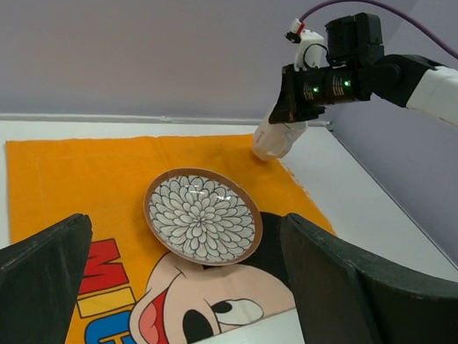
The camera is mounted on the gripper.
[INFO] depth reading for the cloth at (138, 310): 45.4cm
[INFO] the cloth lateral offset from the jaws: 7.3cm left
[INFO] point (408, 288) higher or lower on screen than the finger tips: lower
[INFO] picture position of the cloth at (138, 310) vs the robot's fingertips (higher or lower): lower
